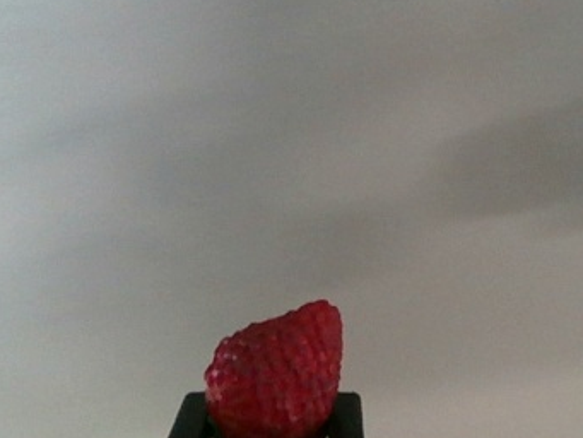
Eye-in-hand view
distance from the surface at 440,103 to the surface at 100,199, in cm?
About 12.9 centimeters apart.

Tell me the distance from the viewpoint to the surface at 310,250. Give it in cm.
Depth: 23.4 centimeters.

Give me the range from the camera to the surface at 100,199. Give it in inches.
9.6 inches, roughly.

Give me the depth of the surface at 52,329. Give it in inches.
It's 11.9 inches away.

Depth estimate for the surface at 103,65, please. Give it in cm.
The surface at 103,65 sits about 20.6 centimeters away.

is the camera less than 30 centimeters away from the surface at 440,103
yes

